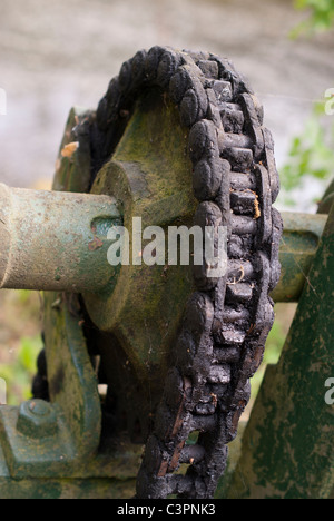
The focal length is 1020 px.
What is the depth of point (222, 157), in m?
0.860
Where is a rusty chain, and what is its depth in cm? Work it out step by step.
Pixel: (214, 301)
Edges: (204, 53), (210, 494)
Apparent span = sqrt((210 - 204)**2 + (494 - 53)**2) = 441 px
Physical span ~ 37.0 cm
Depth = focal length * physical span / apparent span = 1020 * 37.0 / 441 = 85.6 cm
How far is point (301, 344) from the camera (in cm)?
100.0
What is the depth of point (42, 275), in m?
0.936
